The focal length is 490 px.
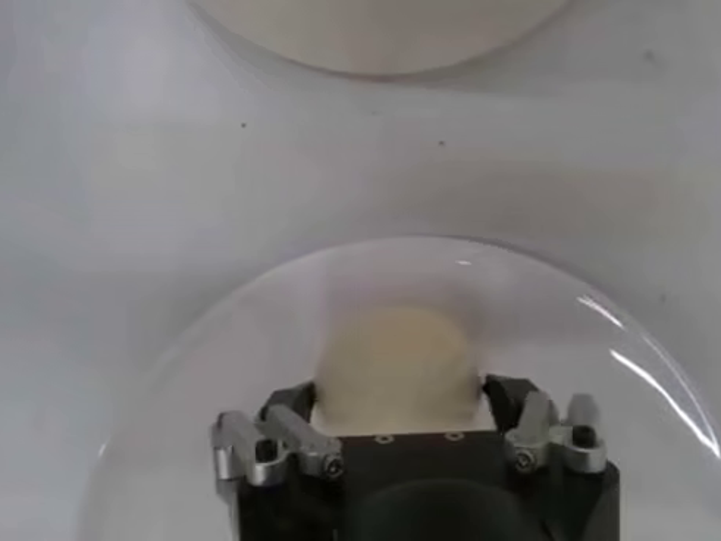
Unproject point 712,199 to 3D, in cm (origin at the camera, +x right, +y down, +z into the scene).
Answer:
(19.7, -4.0, 26.2)

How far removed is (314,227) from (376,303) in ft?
0.182

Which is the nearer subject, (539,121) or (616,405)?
(616,405)

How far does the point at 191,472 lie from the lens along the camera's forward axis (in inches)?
9.27

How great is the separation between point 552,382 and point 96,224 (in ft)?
0.821

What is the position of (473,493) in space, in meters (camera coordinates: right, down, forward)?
(0.031, 0.060, 0.128)

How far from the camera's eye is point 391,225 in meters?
0.261

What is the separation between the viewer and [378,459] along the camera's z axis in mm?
148

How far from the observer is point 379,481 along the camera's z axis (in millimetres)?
138

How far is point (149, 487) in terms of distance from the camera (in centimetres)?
23.3

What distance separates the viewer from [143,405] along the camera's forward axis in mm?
239

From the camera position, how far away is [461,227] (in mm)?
261

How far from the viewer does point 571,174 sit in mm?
265

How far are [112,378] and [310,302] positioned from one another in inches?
4.33

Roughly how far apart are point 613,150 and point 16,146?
0.327 meters

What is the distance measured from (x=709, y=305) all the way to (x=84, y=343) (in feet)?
1.090

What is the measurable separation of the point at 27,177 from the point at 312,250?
15.8 centimetres

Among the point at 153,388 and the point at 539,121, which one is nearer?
the point at 153,388

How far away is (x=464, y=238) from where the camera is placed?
0.260 meters

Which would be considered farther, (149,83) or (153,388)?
(149,83)

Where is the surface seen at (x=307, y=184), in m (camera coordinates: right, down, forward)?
(-0.028, -0.046, 0.265)
